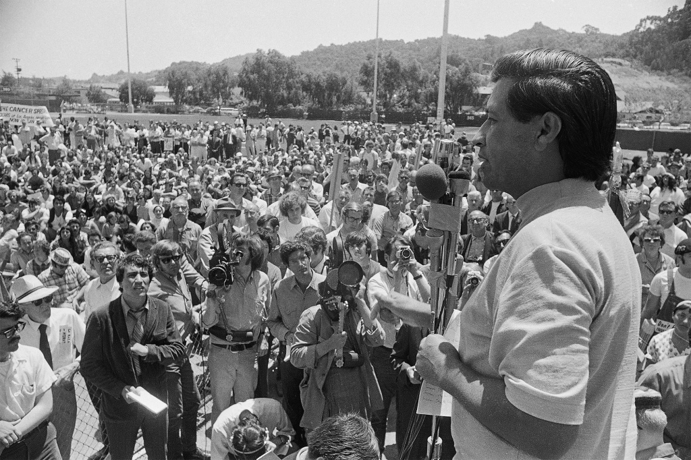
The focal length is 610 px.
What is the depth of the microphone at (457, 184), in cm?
159.5
